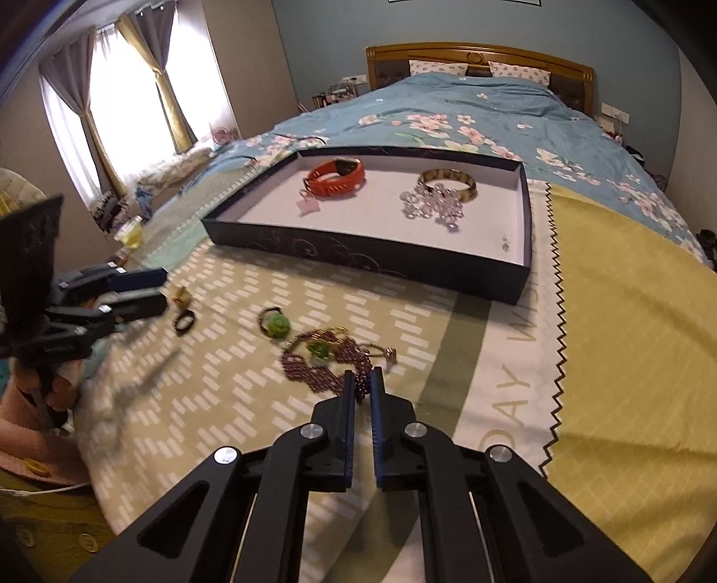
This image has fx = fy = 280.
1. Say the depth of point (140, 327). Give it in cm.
20.2
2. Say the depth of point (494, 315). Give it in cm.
15.3
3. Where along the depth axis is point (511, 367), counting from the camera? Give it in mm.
130
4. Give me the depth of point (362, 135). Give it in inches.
22.2
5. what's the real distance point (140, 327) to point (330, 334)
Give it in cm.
19.8
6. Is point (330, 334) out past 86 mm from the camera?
yes
